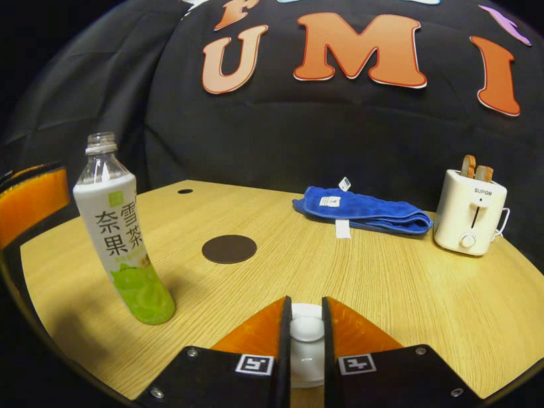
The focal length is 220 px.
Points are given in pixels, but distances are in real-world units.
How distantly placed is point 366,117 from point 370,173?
18.1cm

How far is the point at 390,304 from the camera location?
206 mm

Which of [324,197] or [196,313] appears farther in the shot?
[324,197]

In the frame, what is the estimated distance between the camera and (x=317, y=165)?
2.065 ft

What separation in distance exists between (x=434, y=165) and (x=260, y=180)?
0.571m

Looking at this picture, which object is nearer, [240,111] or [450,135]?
[450,135]

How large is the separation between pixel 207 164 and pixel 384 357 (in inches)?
33.88

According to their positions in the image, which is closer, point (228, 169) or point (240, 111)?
point (240, 111)

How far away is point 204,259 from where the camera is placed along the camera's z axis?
1.065ft

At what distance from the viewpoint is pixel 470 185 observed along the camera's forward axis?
247 millimetres

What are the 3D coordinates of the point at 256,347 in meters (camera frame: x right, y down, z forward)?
(-0.012, 0.082, 0.086)

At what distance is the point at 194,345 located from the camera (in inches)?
6.28

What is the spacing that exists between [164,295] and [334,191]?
0.539 metres

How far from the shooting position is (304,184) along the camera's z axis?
0.680 m

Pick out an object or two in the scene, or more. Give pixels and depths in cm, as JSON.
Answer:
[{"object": "teacup lid", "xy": [305, 328], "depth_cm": 11.0}]

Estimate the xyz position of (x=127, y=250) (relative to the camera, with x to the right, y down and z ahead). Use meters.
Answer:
(-0.124, 0.043, 0.144)

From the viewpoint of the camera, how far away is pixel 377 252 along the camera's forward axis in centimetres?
33.5

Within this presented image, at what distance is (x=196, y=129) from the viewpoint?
0.786 metres
